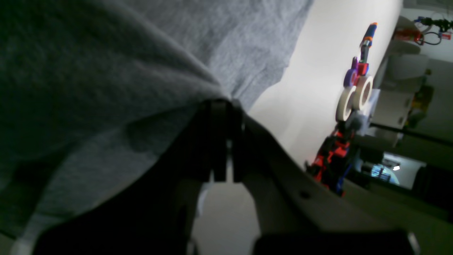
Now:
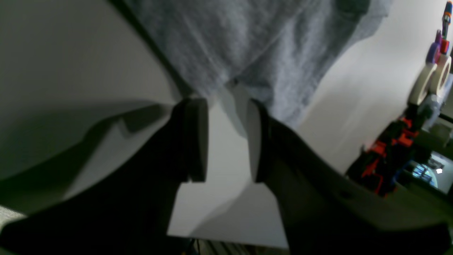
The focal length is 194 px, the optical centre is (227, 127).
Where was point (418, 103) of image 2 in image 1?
[344, 119]
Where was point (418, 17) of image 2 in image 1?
[322, 56]
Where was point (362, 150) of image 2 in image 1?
[306, 165]
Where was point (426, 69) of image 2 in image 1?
[345, 91]
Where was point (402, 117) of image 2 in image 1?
[335, 132]
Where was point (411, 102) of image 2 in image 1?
[339, 119]
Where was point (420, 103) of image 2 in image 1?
[347, 119]
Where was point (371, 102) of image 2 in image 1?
[301, 124]
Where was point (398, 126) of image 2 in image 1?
[331, 141]
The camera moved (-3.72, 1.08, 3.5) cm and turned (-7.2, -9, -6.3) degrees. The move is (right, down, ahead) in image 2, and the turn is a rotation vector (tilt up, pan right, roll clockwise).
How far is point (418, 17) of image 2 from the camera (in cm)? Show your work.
Same point in image 1: (322, 56)
Lens distortion: too large to triangulate
Depth by eye ≈ 30.8 cm
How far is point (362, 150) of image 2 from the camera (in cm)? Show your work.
Same point in image 1: (306, 165)
Lens distortion: small
Without the rotation = (306, 165) rotated by (7.2, 9, 6.3) degrees = (338, 153)
Shift in x = 338 - 362 = -24 px
Pixels from centre = 338 - 227 = 111 px
Depth = (focal length * move right - pixels from centre * move ahead) / shift = (194 * (-3.72) - 111 * 3.5) / (-24) = (-721.68 - 388.5) / (-24) = -1110.18 / (-24) = 46.3 cm
